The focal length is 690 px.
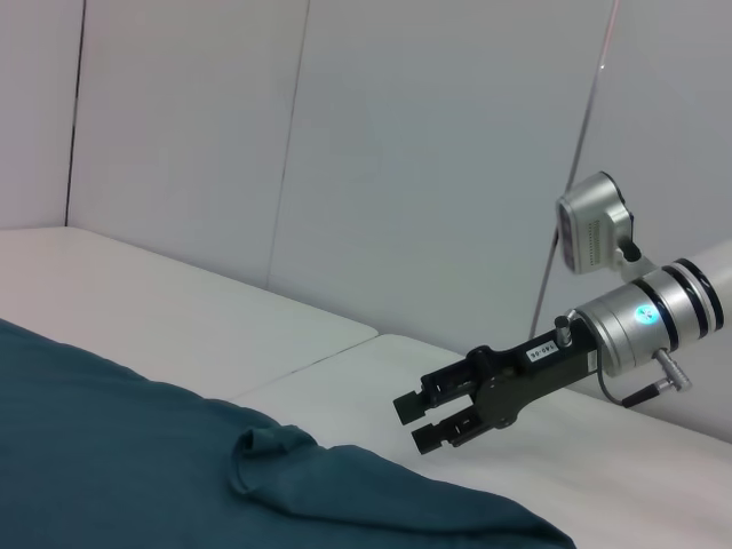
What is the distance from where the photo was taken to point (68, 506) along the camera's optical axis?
0.43 meters

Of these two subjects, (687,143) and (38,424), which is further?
(687,143)

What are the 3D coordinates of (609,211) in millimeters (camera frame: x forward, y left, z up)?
(545, -194, 53)

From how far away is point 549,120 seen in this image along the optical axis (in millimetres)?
792

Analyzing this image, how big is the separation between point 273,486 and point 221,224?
0.61 metres

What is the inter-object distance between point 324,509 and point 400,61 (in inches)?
23.04

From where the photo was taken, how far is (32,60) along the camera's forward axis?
1025mm

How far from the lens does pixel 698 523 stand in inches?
21.84

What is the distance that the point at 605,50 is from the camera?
753 mm

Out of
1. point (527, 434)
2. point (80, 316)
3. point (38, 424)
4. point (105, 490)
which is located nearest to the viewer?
point (105, 490)

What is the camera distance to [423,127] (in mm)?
862

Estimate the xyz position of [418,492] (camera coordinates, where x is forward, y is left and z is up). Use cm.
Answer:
(50.3, -4.3, -15.4)

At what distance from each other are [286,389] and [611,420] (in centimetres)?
34.6

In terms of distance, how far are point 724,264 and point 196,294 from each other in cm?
62.6

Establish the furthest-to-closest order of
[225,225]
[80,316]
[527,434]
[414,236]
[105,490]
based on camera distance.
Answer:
[225,225] → [414,236] → [80,316] → [527,434] → [105,490]

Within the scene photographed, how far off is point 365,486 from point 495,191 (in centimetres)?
45.0

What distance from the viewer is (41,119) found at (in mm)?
1063

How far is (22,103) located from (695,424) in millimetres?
985

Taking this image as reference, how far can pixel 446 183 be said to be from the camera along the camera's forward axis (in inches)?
33.83

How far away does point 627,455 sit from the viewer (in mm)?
659

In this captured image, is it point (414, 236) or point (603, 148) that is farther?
point (414, 236)

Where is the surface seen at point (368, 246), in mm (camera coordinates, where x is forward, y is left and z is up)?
(921, -14, 43)

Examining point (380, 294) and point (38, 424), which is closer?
point (38, 424)
